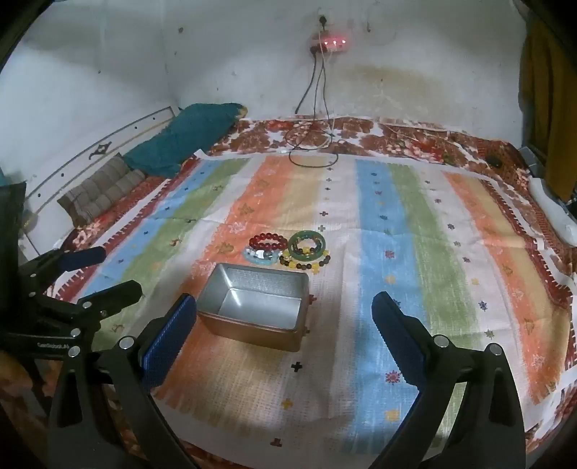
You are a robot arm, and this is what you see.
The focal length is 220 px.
For this image, is the camera closer to the surface at [359, 282] or not, when compared with the surface at [319, 408]? (Y/N) Answer: N
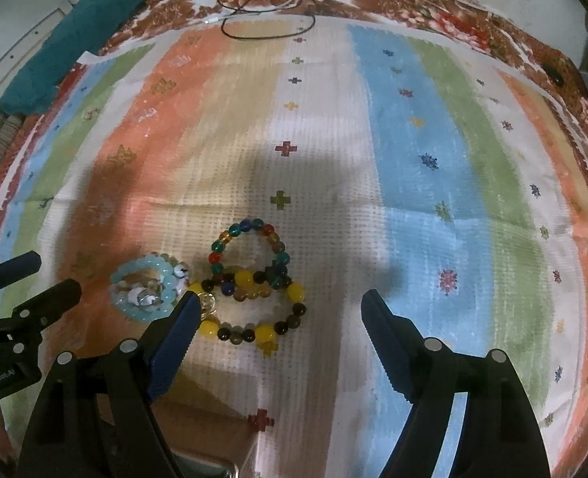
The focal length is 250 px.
For this image, is the camera closer to the surface at [232, 294] or not, when compared with the surface at [221, 177]? (Y/N) Answer: Y
